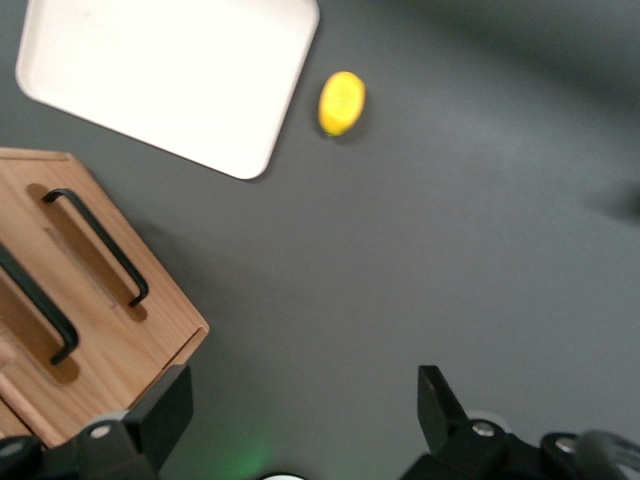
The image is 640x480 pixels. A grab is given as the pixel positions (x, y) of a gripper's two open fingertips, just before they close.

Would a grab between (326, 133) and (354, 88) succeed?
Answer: No

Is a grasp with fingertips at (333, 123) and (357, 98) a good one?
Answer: No

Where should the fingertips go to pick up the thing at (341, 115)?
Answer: [[315, 100], [366, 112]]

